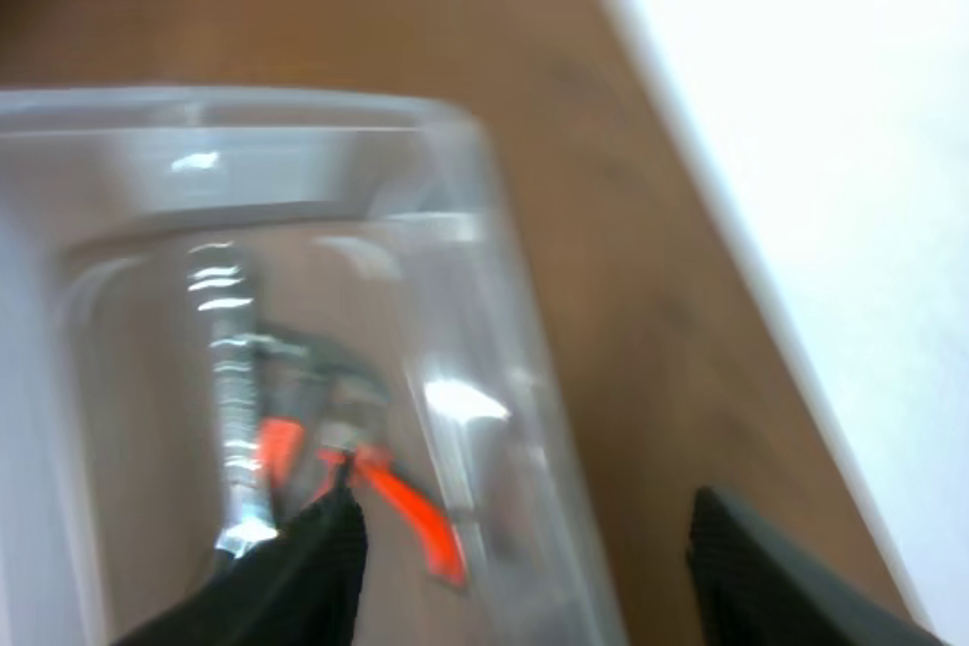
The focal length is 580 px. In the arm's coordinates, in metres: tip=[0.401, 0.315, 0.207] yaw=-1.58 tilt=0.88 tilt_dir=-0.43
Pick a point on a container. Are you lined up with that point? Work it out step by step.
Container: pixel (336, 180)
Spot straight below the gripper: (322, 533)
Offset right in the image ≈ -0.020 m (as if seen from straight overhead; perspective puts the point's pixel right of the landing spot)
Offset up in the image ≈ 0.161 m
Image right, in the arm's axes = (cos(yaw), sin(yaw)) = (cos(-1.58), sin(-1.58)) = (-0.009, -1.000)
Image up, in the arm's axes = (-sin(yaw), cos(yaw)) = (1.000, -0.009)
Move = offset right × image right + offset up × image up = -0.020 × (-0.009, -1.000) + 0.161 × (1.000, -0.009) = (0.161, 0.019) m
Goal = tip + move = (0.401, 0.315) + (0.161, 0.019) = (0.562, 0.334) m
Length of the move = √(0.161² + 0.019²) = 0.162 m
Lined up (within 0.02 m)? 0.162 ≥ 0.02, so no
